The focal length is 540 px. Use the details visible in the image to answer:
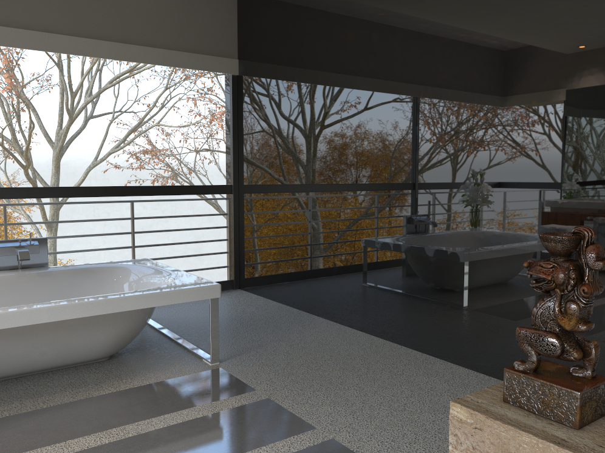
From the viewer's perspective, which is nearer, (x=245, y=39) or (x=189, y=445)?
(x=189, y=445)

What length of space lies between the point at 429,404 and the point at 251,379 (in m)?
1.01

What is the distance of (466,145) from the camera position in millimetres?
3197

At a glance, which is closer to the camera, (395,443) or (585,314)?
(585,314)

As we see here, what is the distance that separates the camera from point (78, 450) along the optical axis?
7.59 feet

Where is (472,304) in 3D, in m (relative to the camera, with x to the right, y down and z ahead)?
(1.02, 0.47, 3.23)

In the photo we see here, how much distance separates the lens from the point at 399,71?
11.8ft

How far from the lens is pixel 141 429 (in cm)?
250

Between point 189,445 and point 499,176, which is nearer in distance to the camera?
point 189,445

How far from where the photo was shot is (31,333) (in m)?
2.95

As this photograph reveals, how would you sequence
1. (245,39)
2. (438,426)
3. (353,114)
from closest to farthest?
1. (438,426)
2. (353,114)
3. (245,39)

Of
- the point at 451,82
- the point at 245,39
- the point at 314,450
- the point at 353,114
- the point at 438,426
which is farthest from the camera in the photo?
the point at 245,39

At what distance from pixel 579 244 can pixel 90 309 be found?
2.52m

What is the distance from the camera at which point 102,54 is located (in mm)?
4601

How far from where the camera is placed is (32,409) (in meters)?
2.71

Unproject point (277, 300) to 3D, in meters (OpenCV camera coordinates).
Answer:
(-0.23, 0.69, 5.01)

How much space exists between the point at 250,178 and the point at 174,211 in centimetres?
200

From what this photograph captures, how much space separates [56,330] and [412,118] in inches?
99.2

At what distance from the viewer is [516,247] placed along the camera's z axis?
117 inches

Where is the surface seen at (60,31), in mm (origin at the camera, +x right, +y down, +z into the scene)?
(-1990, -1608, 4409)

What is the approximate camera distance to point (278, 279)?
196 inches

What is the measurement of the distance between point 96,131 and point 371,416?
5062 mm

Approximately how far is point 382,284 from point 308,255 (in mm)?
895
